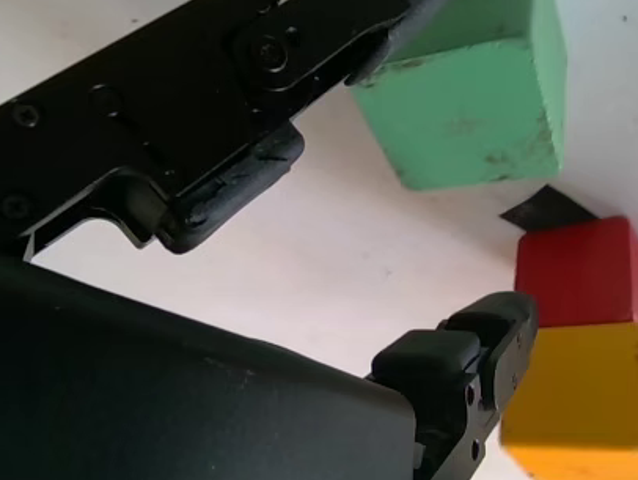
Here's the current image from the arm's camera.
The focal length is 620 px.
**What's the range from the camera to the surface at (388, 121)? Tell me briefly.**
It's roughly 16.7cm from the lens.

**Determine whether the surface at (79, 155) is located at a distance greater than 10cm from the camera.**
Nope.

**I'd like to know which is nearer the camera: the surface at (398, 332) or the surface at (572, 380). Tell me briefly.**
Closer: the surface at (572, 380)

